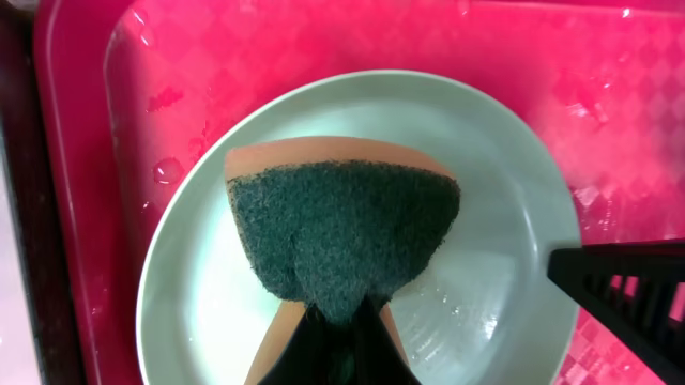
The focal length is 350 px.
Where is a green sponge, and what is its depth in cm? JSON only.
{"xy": [344, 222], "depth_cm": 8.4}
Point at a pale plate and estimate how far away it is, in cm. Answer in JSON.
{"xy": [486, 316], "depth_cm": 17.3}
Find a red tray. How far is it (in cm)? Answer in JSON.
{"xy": [155, 76], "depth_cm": 12.5}
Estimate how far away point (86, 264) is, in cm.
11.6
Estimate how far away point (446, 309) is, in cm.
16.8
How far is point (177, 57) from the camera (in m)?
0.126
